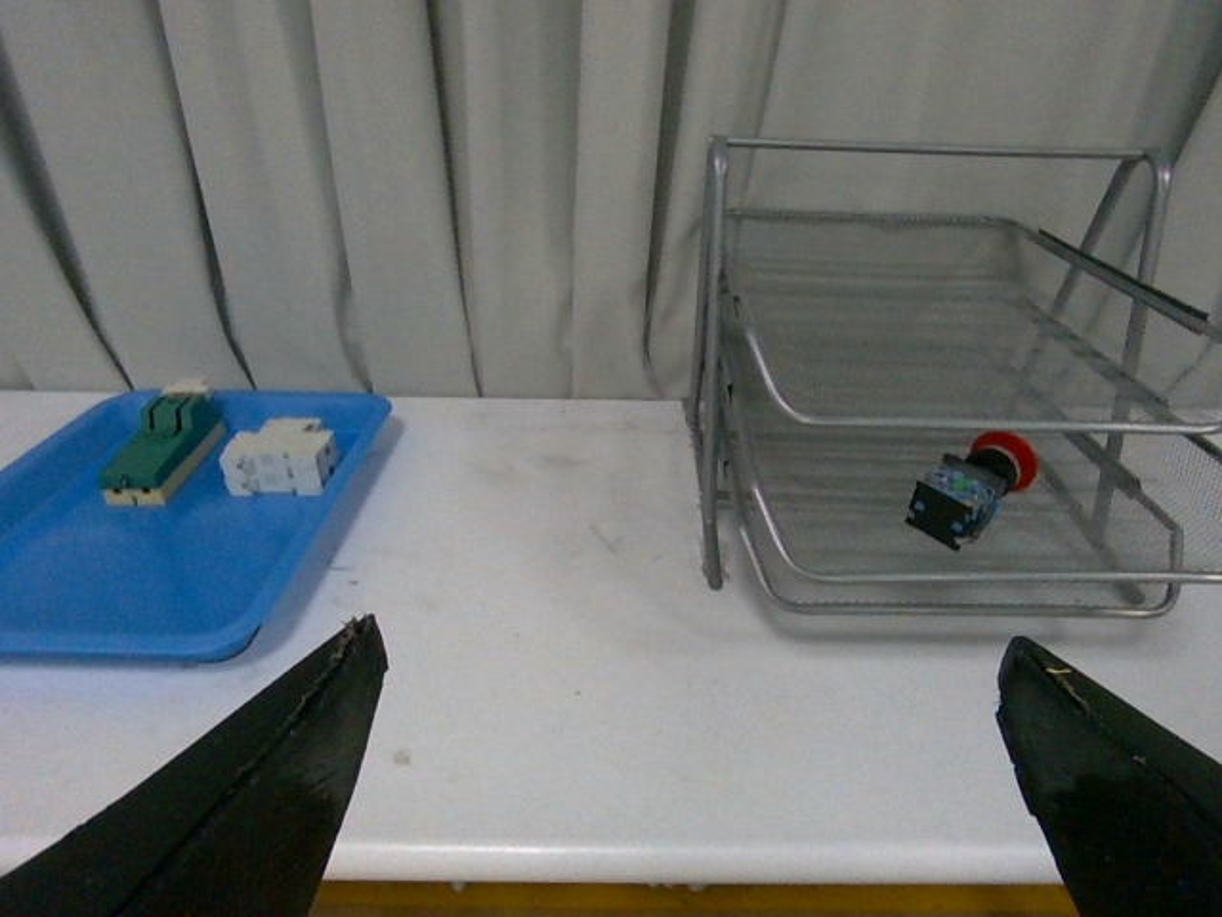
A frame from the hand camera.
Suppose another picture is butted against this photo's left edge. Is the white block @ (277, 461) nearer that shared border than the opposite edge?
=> Yes
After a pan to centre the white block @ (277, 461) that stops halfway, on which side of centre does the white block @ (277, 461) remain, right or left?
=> Left
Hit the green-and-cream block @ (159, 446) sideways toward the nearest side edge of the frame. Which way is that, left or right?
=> Left
